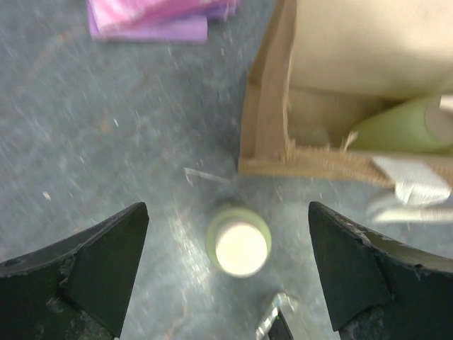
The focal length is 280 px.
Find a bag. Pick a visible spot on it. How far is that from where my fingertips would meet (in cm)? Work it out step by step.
Where the fingertips would meet: at (226, 205), depth ≈ 14.9 cm
Bag: at (337, 61), depth ≈ 30.2 cm
Ahead = object depth - fingertip depth = 30.2 - 14.9 = 15.3 cm
Right of the fingertips ≈ 12.0 cm
Down from the fingertips ≈ -13.7 cm
Total distance = √(ahead² + right² + down²) = √(15.3² + 12.0² + (-13.7)²) = 23.8 cm
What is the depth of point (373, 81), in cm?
34.2
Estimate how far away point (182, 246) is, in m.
0.40
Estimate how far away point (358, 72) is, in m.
0.32
